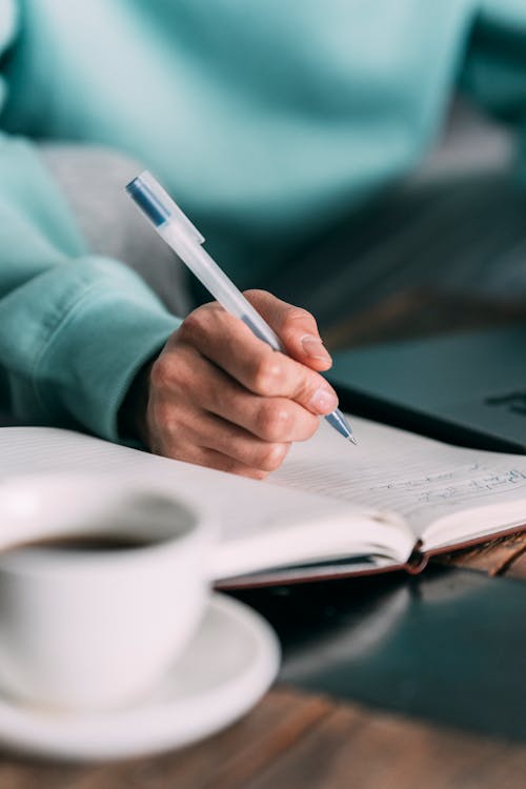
The scene depth at the pen at pixel (206, 267) is 0.637 m.
The true width of the pen at pixel (206, 267) is 0.009 m.
Tip to tip, the pen at pixel (206, 267) measures about 0.142 m.
